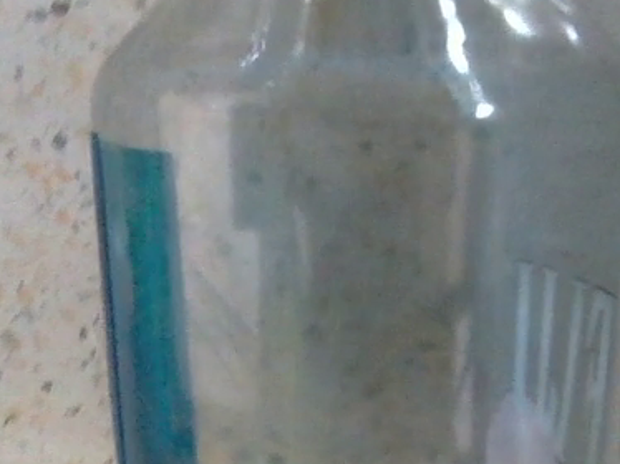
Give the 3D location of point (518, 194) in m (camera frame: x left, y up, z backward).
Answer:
(-0.033, 0.006, -0.103)

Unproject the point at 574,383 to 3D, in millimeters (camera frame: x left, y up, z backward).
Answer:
(-45, -26, -105)

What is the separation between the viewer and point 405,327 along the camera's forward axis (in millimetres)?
98

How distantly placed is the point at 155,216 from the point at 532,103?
0.062 meters

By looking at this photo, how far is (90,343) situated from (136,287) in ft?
0.063

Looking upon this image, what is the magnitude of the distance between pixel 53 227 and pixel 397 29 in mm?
64

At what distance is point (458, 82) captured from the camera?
10.2cm

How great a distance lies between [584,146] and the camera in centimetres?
10.5

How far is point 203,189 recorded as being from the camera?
0.099 m

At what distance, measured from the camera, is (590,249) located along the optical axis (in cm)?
10.6

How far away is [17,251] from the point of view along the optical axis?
11.0 centimetres

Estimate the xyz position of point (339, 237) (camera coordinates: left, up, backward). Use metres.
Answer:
(-0.004, -0.001, -0.098)

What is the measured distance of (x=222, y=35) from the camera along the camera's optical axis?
0.103m

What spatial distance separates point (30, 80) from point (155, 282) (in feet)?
0.127

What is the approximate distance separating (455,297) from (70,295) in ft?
0.209

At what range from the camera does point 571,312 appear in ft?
0.346

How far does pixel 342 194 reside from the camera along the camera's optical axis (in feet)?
0.322

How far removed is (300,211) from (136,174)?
0.027 meters
